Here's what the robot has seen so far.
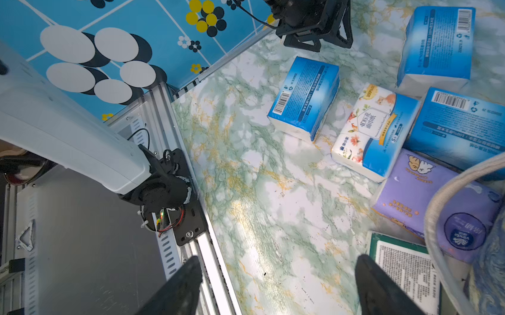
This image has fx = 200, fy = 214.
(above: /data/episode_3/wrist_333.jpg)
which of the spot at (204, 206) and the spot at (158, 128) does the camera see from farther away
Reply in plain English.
I'd go with the spot at (158, 128).
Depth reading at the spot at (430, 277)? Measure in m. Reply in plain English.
Somewhere near 0.241 m.
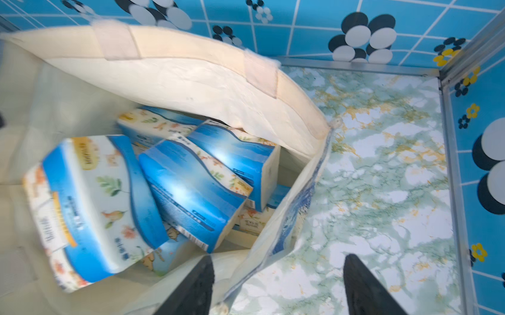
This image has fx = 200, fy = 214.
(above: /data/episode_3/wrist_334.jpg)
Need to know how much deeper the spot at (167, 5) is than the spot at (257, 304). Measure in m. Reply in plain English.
Close to 0.071 m.
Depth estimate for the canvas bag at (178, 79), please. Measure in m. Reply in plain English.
Somewhere near 0.225 m.
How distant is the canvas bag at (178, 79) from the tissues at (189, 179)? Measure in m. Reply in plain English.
I'd say 0.105 m.
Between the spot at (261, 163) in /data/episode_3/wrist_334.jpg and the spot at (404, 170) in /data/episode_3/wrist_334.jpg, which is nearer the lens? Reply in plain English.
I'd say the spot at (261, 163) in /data/episode_3/wrist_334.jpg.
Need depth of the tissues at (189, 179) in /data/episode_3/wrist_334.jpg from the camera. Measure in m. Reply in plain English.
Estimated at 0.245 m.
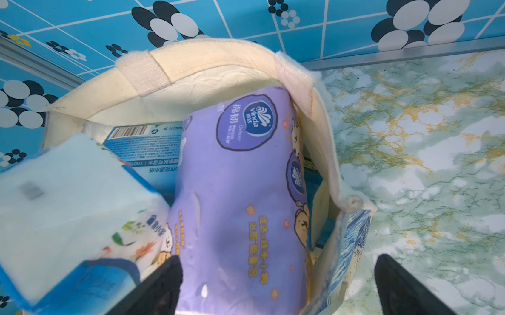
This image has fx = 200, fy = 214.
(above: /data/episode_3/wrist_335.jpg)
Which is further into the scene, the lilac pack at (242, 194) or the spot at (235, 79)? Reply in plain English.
The more distant is the spot at (235, 79).
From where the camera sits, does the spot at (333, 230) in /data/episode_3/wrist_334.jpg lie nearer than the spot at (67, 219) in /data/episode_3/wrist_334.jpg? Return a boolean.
False
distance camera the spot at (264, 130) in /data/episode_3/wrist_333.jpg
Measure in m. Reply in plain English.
About 0.439 m from the camera.
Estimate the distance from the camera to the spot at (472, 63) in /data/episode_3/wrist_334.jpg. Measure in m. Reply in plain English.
That's 0.397 m.
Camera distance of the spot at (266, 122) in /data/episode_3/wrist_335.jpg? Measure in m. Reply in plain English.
It's about 0.133 m away.
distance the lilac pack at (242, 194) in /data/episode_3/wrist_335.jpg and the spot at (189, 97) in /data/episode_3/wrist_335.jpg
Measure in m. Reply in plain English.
About 0.135 m.
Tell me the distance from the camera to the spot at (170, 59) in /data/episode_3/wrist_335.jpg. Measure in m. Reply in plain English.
The spot at (170, 59) in /data/episode_3/wrist_335.jpg sits about 0.191 m away.
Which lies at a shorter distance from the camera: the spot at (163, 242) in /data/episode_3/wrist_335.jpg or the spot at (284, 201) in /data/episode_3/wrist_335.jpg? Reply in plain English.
The spot at (284, 201) in /data/episode_3/wrist_335.jpg sits closer.
